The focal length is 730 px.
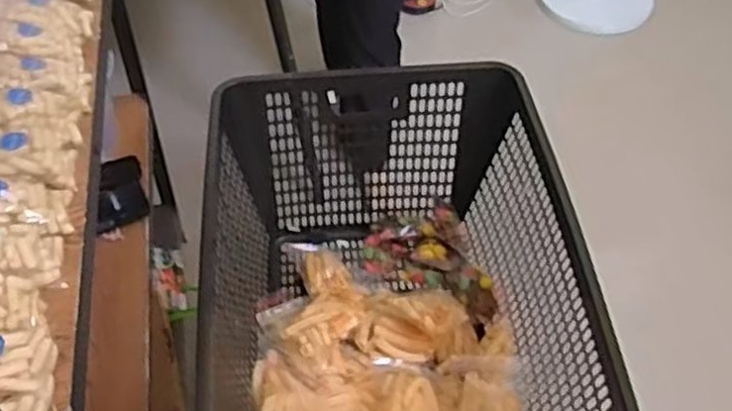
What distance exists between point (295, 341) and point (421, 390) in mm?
174

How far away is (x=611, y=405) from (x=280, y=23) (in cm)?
95.2

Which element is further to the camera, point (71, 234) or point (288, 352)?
point (288, 352)

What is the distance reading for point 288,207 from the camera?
3.765 feet

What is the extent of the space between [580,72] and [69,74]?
69.39 inches

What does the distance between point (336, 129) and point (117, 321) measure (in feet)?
1.405

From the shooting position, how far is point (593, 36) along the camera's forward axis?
2.185 metres

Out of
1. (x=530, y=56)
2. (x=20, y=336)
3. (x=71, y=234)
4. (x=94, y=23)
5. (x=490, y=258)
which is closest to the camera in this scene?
(x=20, y=336)

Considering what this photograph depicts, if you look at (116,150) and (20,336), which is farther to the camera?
(116,150)

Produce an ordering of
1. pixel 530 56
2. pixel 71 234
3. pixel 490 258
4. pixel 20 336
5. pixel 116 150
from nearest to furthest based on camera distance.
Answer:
pixel 20 336
pixel 71 234
pixel 490 258
pixel 116 150
pixel 530 56

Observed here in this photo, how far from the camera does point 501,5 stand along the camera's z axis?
220.5cm

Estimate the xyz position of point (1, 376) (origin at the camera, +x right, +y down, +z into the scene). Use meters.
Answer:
(-0.313, 0.148, 0.596)

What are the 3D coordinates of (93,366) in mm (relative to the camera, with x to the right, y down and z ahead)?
(-393, 234, 1016)

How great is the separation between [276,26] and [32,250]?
86.7cm

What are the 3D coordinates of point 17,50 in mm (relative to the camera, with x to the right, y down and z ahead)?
(-421, -188, 832)

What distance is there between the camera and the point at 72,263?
0.728 metres

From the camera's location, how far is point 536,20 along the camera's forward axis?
7.270ft

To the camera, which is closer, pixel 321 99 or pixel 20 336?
pixel 20 336

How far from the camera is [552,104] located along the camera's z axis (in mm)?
2324

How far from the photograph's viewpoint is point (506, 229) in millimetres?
1047

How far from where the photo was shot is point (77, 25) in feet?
2.948

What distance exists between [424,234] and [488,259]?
0.116m

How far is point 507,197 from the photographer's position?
3.422 feet
